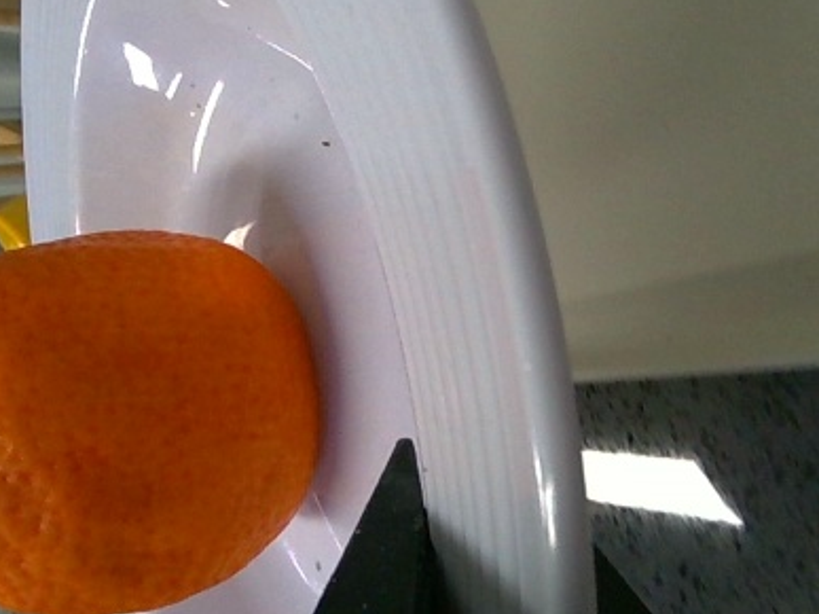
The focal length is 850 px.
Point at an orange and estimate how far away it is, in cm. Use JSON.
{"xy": [115, 394], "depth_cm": 12.2}
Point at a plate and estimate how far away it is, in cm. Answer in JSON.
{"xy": [261, 73], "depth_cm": 14.8}
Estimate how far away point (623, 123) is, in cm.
18.3
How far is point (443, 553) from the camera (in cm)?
7.7
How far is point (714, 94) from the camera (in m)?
0.161
